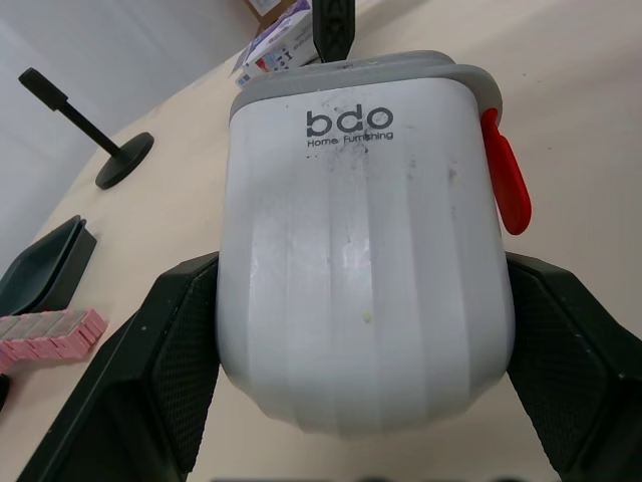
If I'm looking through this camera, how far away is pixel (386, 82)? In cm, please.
~8.9 cm
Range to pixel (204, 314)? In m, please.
~0.081 m
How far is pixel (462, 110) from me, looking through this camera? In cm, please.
~8.6 cm
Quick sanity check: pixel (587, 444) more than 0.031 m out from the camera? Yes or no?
yes
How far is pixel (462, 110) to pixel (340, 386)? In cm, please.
~6.3 cm
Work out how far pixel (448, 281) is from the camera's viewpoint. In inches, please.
~2.7 in
